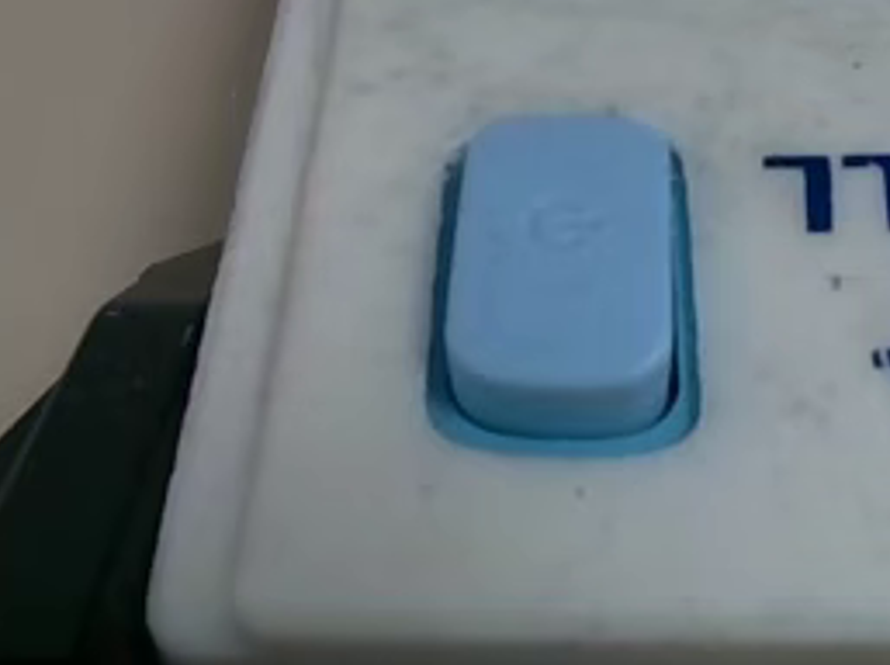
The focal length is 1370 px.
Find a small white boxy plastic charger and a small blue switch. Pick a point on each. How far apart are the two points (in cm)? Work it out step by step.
Small white boxy plastic charger: pixel (763, 431), depth ~ 6.3 cm
Small blue switch: pixel (562, 223), depth ~ 6.8 cm
Offset in the image plane ~ 1.3 cm
Depth offset = 6.8 - 6.3 = 0.5 cm
Total distance = sqrt(offset in the image plane**2 + depth offset**2) = sqrt(1.3**2 + 0.5**2) = 1.4 cm
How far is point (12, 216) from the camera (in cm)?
11.1
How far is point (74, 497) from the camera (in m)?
0.066
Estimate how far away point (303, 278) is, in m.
0.069
